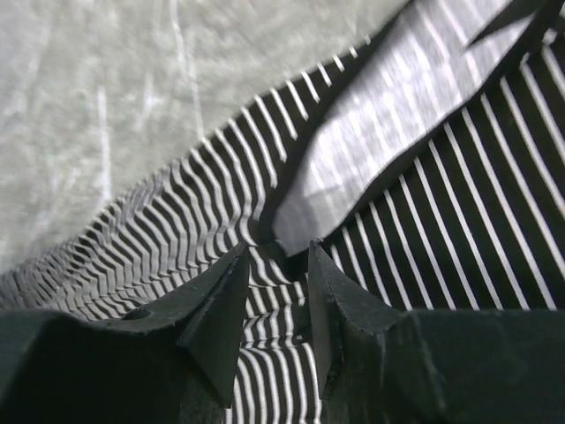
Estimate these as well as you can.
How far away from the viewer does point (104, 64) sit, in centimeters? ~30.3 centimeters
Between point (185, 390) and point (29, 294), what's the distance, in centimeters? ~36.4 centimeters
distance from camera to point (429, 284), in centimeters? ~16.8 centimeters
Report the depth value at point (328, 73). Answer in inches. ~7.7 inches
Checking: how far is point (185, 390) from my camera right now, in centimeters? ~6.4 centimeters
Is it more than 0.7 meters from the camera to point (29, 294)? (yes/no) no
